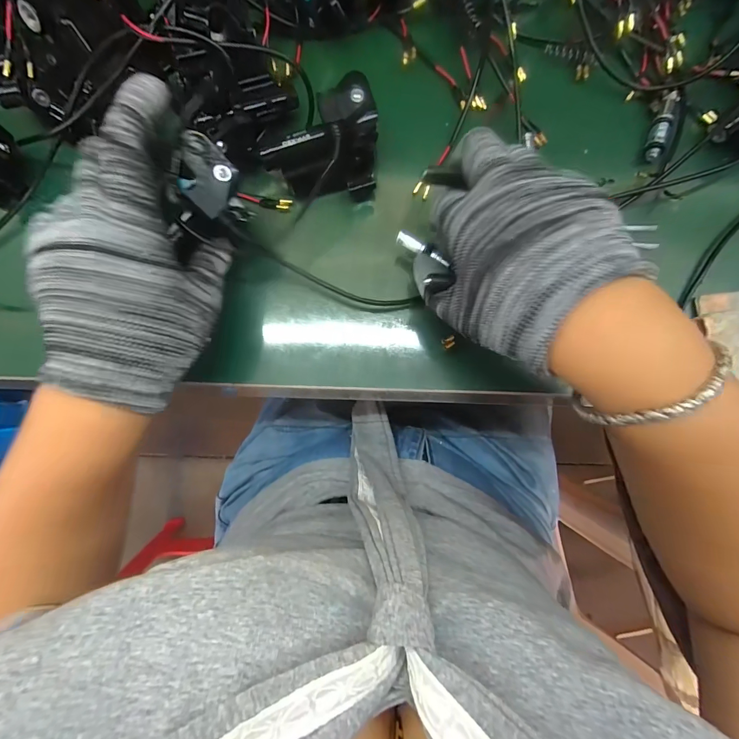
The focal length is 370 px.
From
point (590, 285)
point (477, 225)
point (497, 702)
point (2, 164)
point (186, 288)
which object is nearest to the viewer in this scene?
point (497, 702)

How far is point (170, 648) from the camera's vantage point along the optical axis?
0.143 meters

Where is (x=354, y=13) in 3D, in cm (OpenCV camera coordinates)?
(-1.2, -26.6, 27.9)

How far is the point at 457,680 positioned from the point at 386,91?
0.372 metres

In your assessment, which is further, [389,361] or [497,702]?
[389,361]

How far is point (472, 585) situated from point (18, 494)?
247mm

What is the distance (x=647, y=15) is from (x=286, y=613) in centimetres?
45.2

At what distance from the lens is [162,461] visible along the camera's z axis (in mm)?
956

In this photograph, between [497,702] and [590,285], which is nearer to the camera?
[497,702]

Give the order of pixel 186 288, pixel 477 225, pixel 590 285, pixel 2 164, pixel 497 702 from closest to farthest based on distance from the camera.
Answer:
pixel 497 702 → pixel 590 285 → pixel 477 225 → pixel 186 288 → pixel 2 164

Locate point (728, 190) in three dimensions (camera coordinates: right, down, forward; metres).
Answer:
(0.256, -0.127, 0.267)

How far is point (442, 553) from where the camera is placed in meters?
0.242

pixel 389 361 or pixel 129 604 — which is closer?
pixel 129 604

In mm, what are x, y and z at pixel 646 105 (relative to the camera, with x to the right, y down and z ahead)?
(203, -193, 274)

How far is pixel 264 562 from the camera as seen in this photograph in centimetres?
15.9

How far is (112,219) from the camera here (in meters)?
0.179

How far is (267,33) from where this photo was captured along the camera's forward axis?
0.908 feet

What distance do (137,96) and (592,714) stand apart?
1.056 ft

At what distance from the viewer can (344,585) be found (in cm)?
16.7

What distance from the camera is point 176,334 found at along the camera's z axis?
0.203 metres

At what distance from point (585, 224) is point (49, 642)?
0.908 feet

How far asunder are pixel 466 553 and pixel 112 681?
191 millimetres

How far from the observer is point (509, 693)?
0.146m
